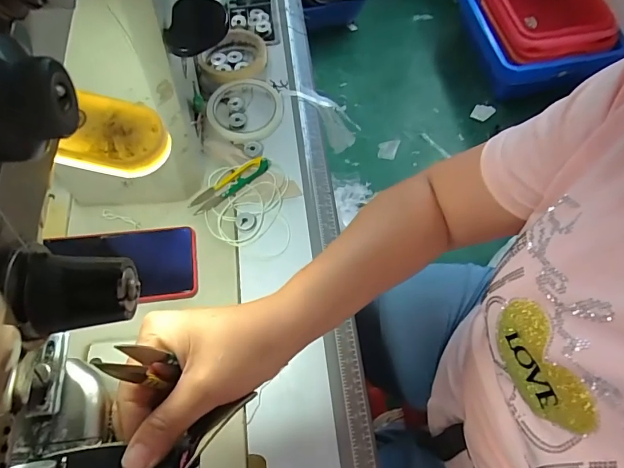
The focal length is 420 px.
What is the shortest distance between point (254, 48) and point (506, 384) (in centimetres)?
51.0

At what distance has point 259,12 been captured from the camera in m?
0.620

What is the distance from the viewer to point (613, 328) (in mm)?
217

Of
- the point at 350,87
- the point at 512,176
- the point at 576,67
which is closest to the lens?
the point at 512,176

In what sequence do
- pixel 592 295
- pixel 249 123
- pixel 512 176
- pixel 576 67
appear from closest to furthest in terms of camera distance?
1. pixel 592 295
2. pixel 512 176
3. pixel 249 123
4. pixel 576 67

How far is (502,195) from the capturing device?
1.049ft

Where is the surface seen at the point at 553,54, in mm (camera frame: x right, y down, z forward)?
(697, -519, 1211)

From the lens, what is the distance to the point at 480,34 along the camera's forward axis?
56.21 inches

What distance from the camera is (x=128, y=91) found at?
328 millimetres

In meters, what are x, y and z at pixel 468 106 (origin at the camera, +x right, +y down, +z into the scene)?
(0.521, -0.424, 1.396)

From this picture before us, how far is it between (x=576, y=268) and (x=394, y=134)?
3.974ft

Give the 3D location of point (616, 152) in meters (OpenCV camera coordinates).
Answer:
(0.176, -0.047, 0.243)

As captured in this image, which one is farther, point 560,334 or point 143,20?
point 143,20

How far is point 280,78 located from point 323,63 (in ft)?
3.553

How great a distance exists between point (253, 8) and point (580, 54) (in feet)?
3.447

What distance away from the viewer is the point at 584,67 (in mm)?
1213

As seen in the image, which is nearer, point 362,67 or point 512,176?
point 512,176

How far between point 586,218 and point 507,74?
3.842 ft

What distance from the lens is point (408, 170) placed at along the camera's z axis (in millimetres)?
1368

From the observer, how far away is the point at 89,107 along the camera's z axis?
0.186 metres

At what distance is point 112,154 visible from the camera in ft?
0.584

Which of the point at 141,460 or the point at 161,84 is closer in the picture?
the point at 141,460

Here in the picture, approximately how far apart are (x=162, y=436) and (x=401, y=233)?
0.762 feet
